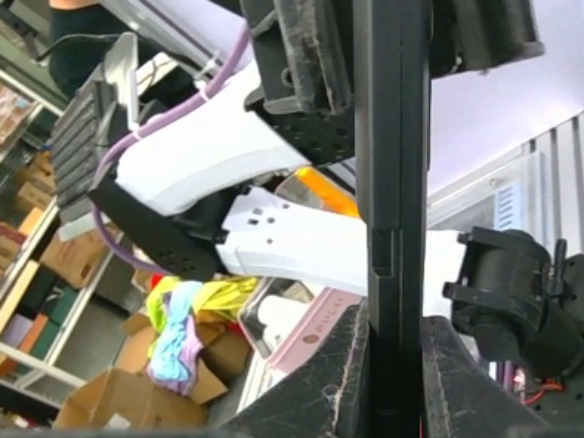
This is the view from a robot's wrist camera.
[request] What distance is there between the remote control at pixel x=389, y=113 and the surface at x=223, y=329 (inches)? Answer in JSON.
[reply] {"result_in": 109.7}
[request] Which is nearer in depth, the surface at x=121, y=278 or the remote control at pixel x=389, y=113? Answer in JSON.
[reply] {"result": "remote control at pixel x=389, y=113"}
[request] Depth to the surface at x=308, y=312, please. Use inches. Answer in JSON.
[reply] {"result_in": 33.4}
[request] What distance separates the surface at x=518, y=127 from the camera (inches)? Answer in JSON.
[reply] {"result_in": 29.6}
